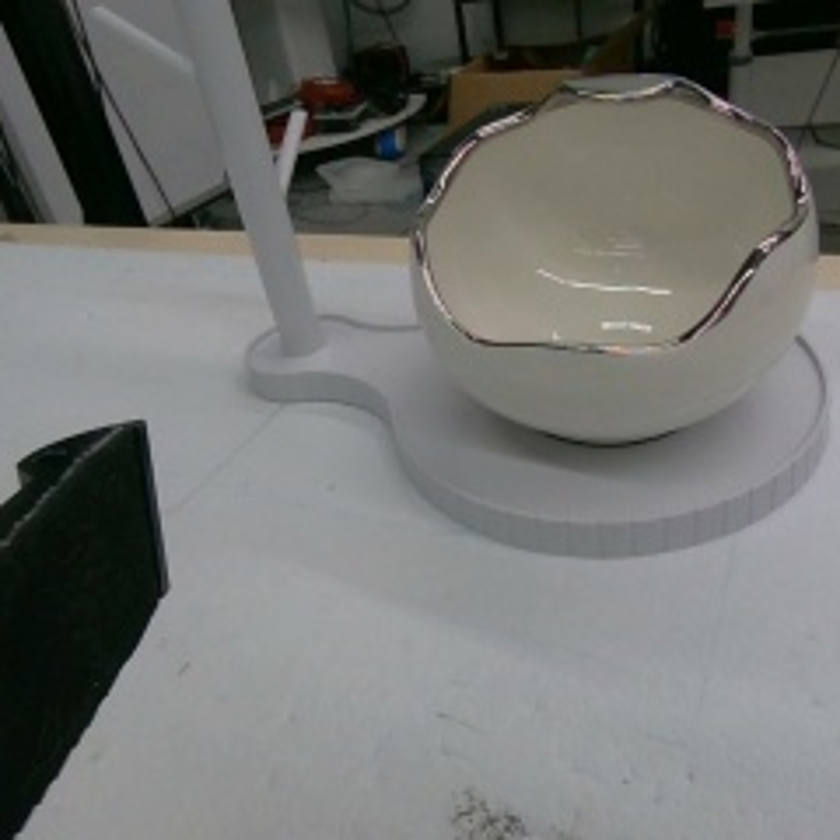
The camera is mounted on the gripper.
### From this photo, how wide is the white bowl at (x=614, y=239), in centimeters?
12.4 cm.

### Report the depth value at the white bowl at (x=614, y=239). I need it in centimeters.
30.3 cm.

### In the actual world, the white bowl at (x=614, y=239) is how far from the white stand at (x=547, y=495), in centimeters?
11.4 cm.

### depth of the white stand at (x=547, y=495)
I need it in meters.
0.254 m.

